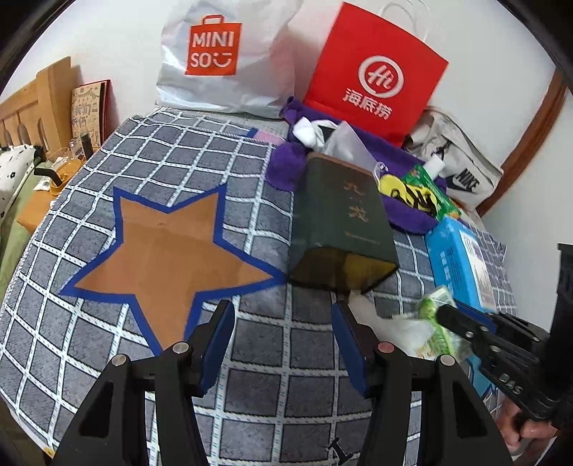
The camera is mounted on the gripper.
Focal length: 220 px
What depth does the camera see the surface at 392,239 at (cm)? Just the number.
Answer:
16.5
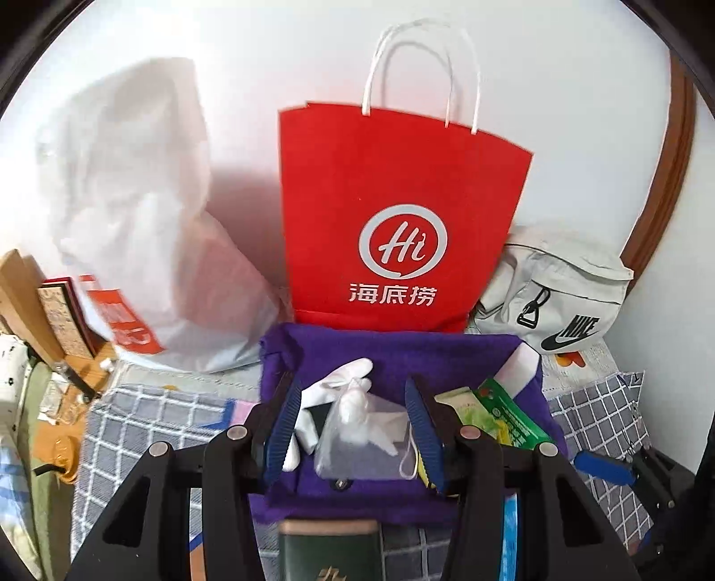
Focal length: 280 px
What depth does the camera see the surface at 392,493 at (cm)? Just the number.
Answer:
22.6
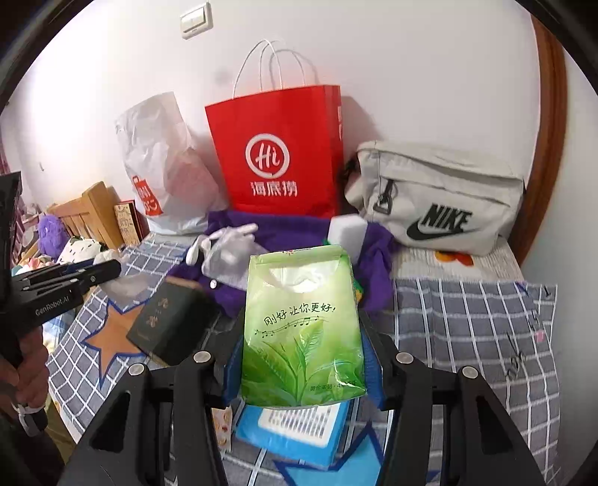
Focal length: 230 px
What depth does the camera see the surface at 253,315 at (cm)? Just the number.
Answer:
9.9
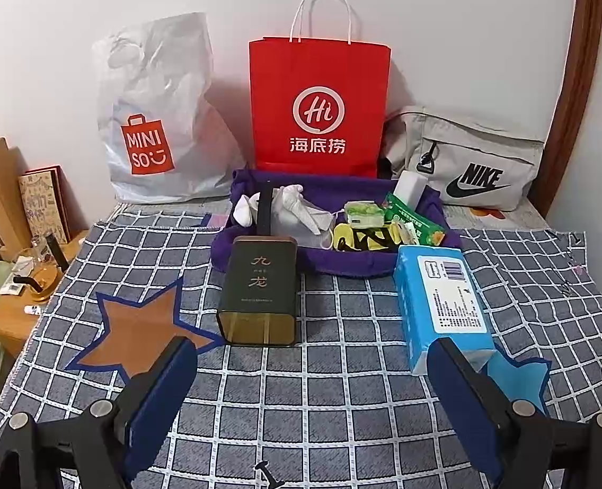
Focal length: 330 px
What depth does the camera see the surface at 285,420 at (cm)? Just the number.
Answer:
28.0
